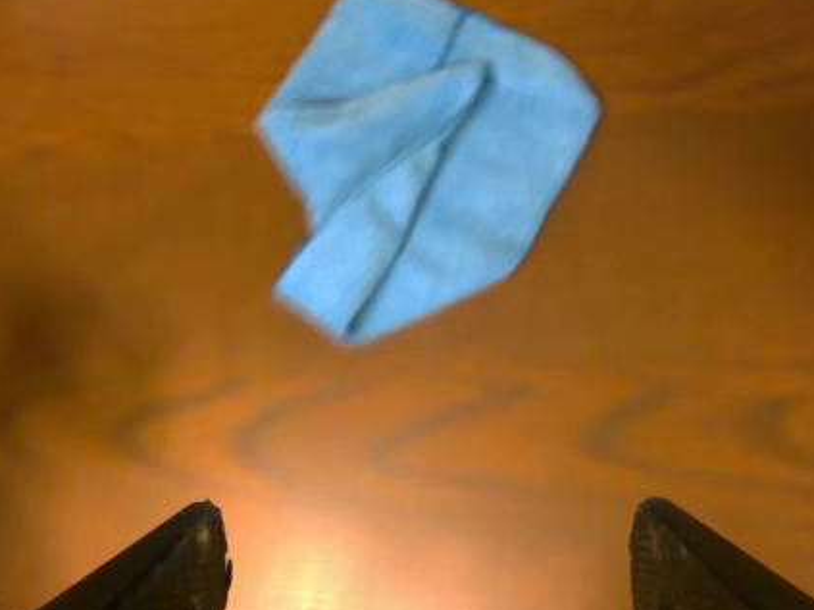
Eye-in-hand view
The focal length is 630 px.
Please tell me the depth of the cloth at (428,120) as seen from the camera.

41.7 cm

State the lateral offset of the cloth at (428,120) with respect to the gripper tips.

right: 0.3 cm

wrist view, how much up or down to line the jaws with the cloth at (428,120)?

up: 1.9 cm

